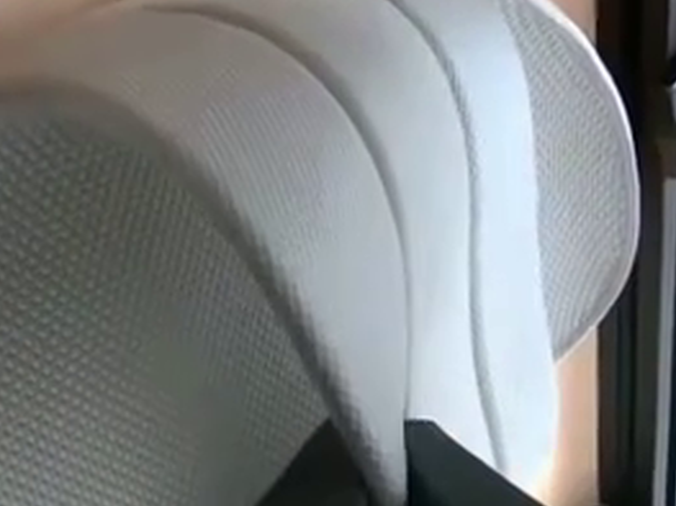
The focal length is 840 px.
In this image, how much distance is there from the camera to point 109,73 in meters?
0.100

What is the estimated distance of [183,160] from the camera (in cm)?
9.1

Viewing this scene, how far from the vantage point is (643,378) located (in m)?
0.240

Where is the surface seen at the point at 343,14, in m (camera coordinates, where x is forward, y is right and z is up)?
(0.122, 0.001, 0.034)

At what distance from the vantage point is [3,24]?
118 millimetres

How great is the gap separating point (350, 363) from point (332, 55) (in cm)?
4.4

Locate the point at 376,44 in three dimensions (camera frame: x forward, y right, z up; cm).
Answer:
(12.1, 0.5, 2.9)

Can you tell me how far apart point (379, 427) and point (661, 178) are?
0.148m

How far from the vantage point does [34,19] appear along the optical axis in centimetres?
12.0

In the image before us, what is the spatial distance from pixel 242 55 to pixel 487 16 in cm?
5.2

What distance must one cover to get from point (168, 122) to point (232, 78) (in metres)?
0.013

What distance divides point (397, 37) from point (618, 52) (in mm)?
98

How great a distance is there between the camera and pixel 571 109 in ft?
0.531

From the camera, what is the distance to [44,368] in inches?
4.28

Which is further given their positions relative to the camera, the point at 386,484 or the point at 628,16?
the point at 628,16

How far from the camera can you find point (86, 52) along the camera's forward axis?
10.6 cm

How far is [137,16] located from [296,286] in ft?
0.168

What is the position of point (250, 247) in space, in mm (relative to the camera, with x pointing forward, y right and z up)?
(89, -9, 0)

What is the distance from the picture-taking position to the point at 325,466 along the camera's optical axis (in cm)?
8.8
